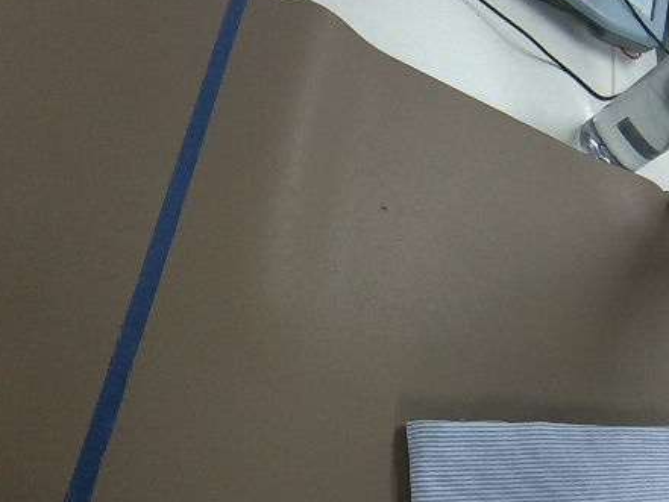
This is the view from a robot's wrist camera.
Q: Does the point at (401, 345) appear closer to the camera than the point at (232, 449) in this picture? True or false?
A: False
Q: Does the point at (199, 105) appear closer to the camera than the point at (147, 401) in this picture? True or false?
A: False
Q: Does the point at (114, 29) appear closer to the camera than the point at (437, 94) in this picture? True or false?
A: True
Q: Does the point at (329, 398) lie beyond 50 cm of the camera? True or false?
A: False
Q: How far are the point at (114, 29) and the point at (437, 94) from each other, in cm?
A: 21.4 cm
